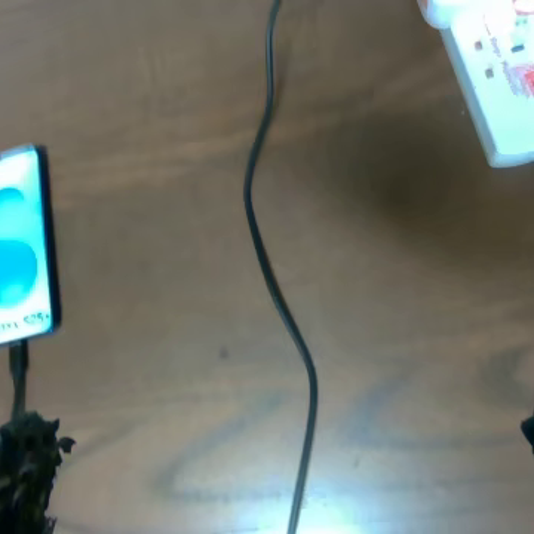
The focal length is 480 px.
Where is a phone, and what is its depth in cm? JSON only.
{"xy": [14, 273], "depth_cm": 38.1}
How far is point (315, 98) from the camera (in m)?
0.370
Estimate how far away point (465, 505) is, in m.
0.295
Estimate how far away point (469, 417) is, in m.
0.305
